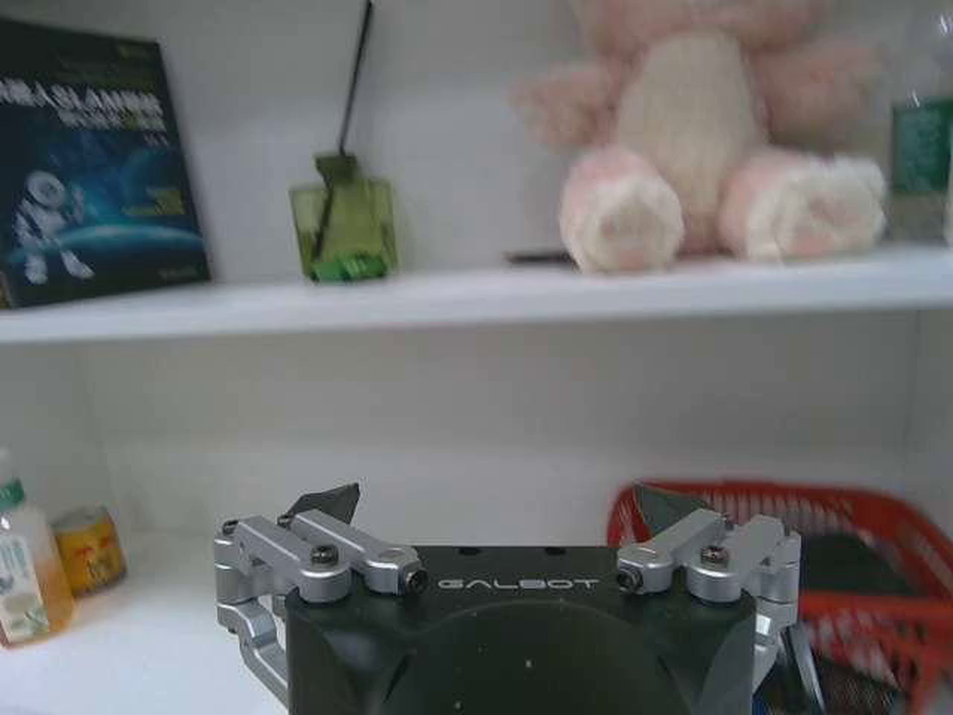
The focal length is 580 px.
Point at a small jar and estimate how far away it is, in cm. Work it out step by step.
Pixel: (88, 550)
Edge pixels: (78, 509), (102, 589)
Apparent size = sqrt((102 - 78)^2 + (589 - 509)^2) = 84 px
Real size ≈ 9.8 cm
Distance = focal length * real size / apparent size = 580 * 9.8 / 84 = 67.7 cm
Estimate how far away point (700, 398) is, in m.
0.56
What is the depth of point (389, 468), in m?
0.68
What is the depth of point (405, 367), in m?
0.64
